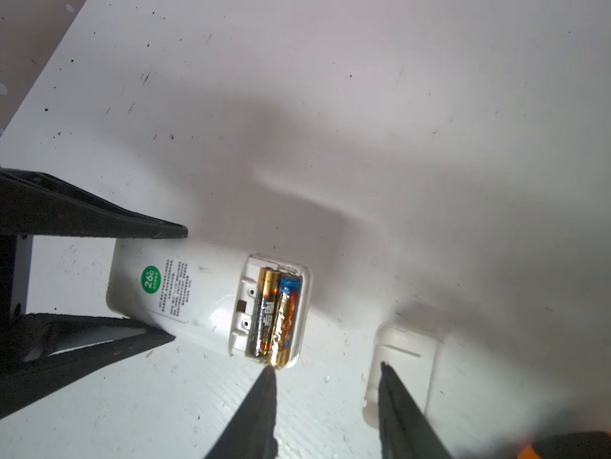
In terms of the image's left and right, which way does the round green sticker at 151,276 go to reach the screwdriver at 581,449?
Right.
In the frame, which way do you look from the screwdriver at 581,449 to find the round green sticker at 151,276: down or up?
Up.
